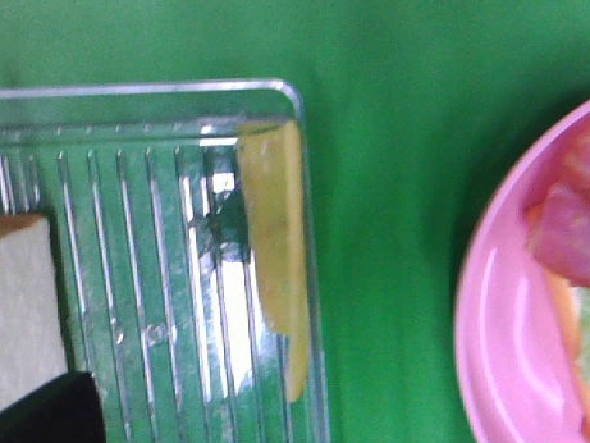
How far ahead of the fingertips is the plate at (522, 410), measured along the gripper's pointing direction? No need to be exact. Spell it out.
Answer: Twelve centimetres
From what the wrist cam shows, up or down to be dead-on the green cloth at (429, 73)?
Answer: Up
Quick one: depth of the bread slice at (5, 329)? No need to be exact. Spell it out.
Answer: Twenty-two centimetres
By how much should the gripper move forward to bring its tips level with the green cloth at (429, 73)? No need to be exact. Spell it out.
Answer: Sixteen centimetres
